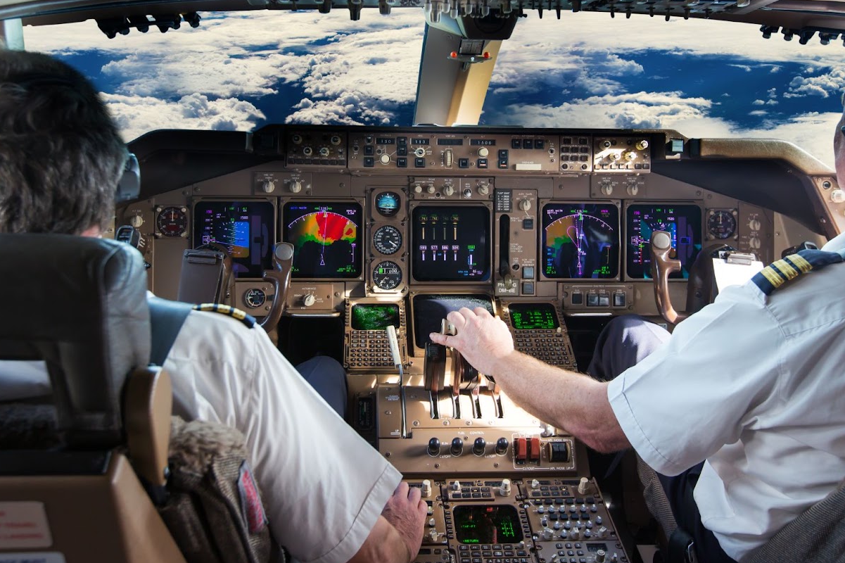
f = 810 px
Query: Next: the mode control panel at pixel (483, 152) or the white uniform shirt at pixel (274, 431), which is closer to the camera?
Result: white uniform shirt
Query: Next: the point at (89, 172) or the point at (568, 189), which is closer to the camera?
Result: point at (89, 172)
Query: Next: the point at (76, 355) or the pilot with gray hair at pixel (213, 359), which is closer to the camera?
Result: point at (76, 355)
Query: What's the range from the camera to the point at (827, 379), in centimeters?
Result: 73.5
Query: dist the point at (568, 189) to the white uniform shirt at pixel (274, 431), in centimeters?
Result: 141.6
